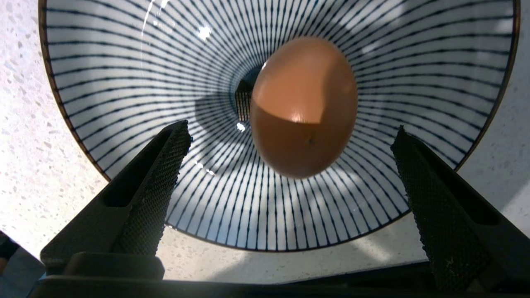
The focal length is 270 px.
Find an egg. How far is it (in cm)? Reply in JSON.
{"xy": [304, 107], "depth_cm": 9.1}
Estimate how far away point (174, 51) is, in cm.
11.8
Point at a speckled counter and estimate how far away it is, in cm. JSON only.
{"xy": [25, 174], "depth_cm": 17.3}
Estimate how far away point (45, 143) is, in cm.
16.0
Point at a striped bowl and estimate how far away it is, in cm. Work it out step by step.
Pixel: (124, 54)
Edges: (68, 126), (488, 126)
Apparent size = 488 − 68 = 420 px
Real size ≈ 17.8 cm
Depth = focal length × real size / apparent size = 270 × 17.8 / 420 = 11.4 cm
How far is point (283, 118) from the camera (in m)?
0.094
